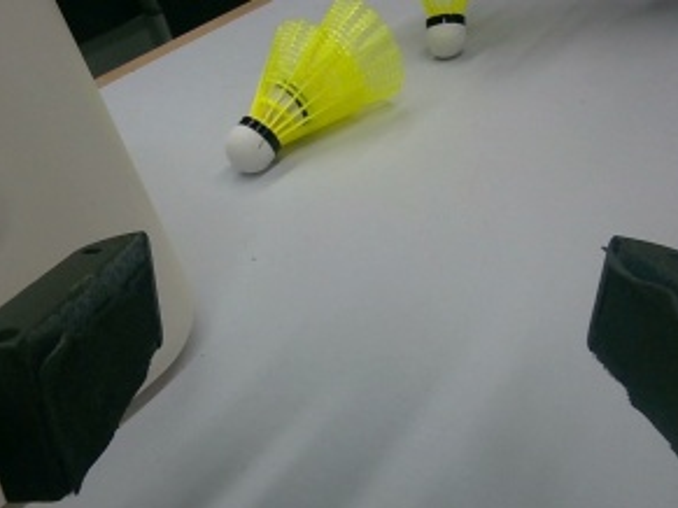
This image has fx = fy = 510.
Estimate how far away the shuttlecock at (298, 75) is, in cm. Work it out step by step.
True size ~ 5.6 cm
Opposite edges: (275, 35), (326, 124)
Size in pixels = sqrt((326 - 275)**2 + (124 - 35)**2) = 103 px
Depth = focal length * true size / size in pixels = 510 * 5.6 / 103 = 27.7 cm
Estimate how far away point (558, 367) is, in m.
0.163
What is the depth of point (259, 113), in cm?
27.3
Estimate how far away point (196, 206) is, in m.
0.270
